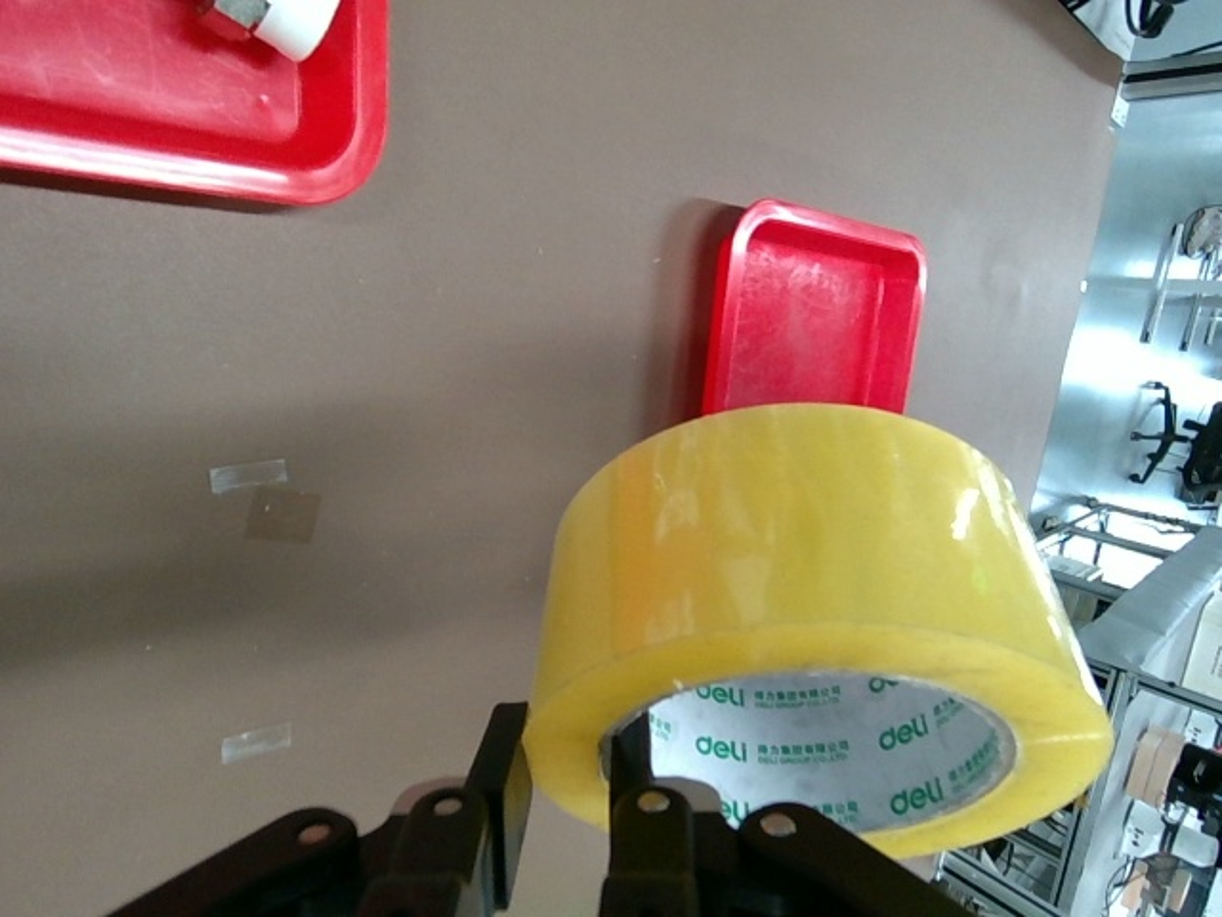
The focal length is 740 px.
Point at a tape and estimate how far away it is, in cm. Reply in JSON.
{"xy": [812, 583], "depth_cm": 10.9}
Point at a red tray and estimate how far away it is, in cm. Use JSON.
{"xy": [121, 90], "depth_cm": 26.3}
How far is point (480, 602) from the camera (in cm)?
43.1
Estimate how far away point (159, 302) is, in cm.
28.7
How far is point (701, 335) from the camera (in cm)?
50.9
